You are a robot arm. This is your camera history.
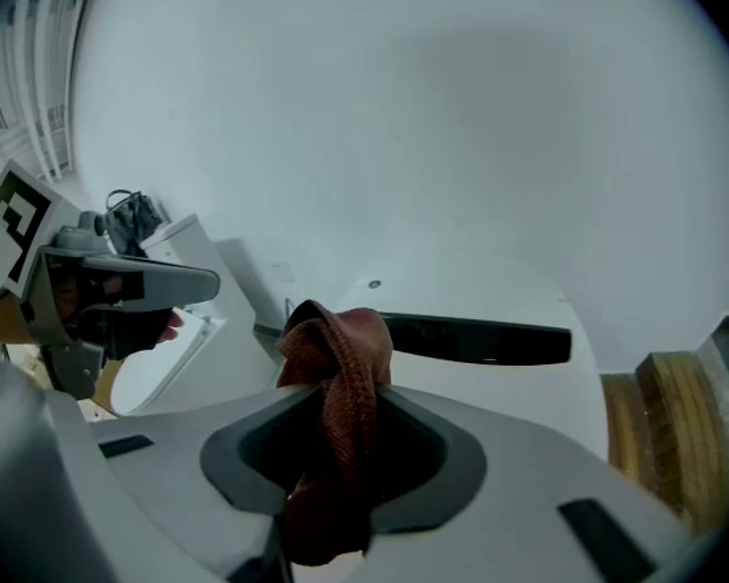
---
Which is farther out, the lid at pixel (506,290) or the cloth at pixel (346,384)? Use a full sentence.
Between the lid at pixel (506,290) and the cloth at pixel (346,384), the object deeper in the scene is the lid.

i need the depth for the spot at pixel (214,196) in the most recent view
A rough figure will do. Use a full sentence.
The depth of the spot at pixel (214,196) in the most recent view is 502mm.

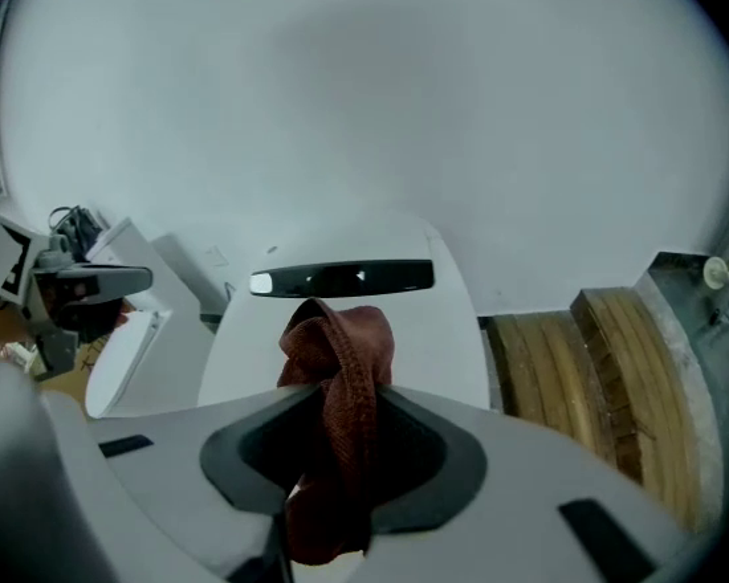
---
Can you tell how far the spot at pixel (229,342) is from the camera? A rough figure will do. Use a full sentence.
In camera coordinates, the spot at pixel (229,342) has a depth of 270mm.

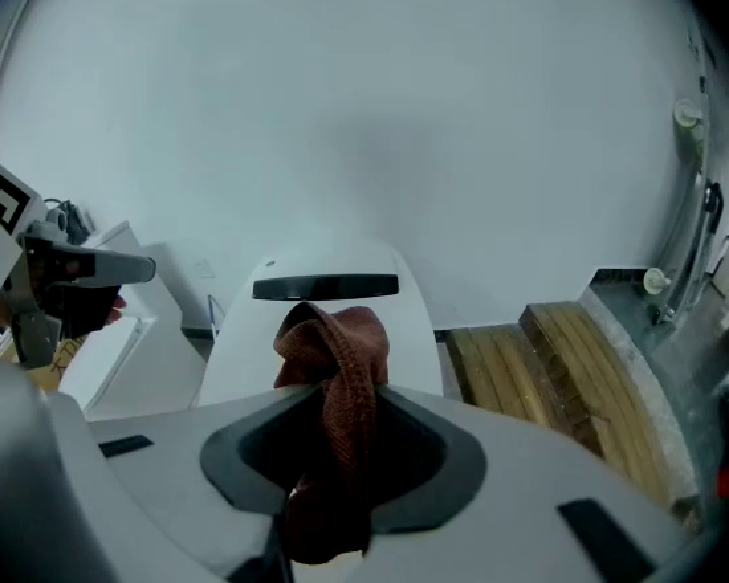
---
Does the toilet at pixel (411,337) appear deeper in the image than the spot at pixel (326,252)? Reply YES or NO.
NO

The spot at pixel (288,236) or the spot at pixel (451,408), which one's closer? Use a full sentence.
Between the spot at pixel (288,236) and the spot at pixel (451,408), the nearer to the camera turns out to be the spot at pixel (451,408).

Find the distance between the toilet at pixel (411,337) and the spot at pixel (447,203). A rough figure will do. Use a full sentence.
The segment joining the toilet at pixel (411,337) and the spot at pixel (447,203) has a length of 372mm.

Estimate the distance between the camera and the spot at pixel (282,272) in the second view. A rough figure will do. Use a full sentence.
The range from the camera to the spot at pixel (282,272) in the second view is 298mm.

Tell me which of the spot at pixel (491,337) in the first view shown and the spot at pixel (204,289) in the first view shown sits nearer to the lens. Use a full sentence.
Of the spot at pixel (491,337) in the first view shown and the spot at pixel (204,289) in the first view shown, the shallower in depth is the spot at pixel (204,289) in the first view shown.

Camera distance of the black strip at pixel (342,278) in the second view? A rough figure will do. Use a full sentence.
The distance between the lens and the black strip at pixel (342,278) in the second view is 276mm.

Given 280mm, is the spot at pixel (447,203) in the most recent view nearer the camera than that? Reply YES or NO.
NO

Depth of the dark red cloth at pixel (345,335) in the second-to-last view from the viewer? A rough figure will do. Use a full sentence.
The distance between the camera and the dark red cloth at pixel (345,335) in the second-to-last view comes out to 104mm.

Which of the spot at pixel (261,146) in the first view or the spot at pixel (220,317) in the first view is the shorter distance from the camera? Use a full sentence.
Of the spot at pixel (261,146) in the first view and the spot at pixel (220,317) in the first view, the one in front from the camera's view is the spot at pixel (261,146) in the first view.

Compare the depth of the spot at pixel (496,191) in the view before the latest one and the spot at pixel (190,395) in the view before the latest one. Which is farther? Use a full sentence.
Between the spot at pixel (496,191) in the view before the latest one and the spot at pixel (190,395) in the view before the latest one, the greater distance from the camera belongs to the spot at pixel (190,395) in the view before the latest one.

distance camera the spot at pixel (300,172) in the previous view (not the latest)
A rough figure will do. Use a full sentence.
The spot at pixel (300,172) in the previous view (not the latest) has a depth from the camera of 372mm.

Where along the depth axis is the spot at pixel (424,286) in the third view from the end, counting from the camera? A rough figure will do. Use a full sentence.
The photo places the spot at pixel (424,286) in the third view from the end at a depth of 290mm.

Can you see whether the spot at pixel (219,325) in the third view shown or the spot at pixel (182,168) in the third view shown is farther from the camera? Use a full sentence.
Out of the spot at pixel (219,325) in the third view shown and the spot at pixel (182,168) in the third view shown, the one further from the camera is the spot at pixel (219,325) in the third view shown.

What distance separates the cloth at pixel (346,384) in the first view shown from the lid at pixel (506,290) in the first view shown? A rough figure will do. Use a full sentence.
In the real scene, the cloth at pixel (346,384) in the first view shown and the lid at pixel (506,290) in the first view shown are separated by 272mm, point to point.

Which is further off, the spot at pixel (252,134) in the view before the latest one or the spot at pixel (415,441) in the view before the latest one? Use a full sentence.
Comparing how far the spot at pixel (252,134) in the view before the latest one and the spot at pixel (415,441) in the view before the latest one are from the camera, the farther is the spot at pixel (252,134) in the view before the latest one.

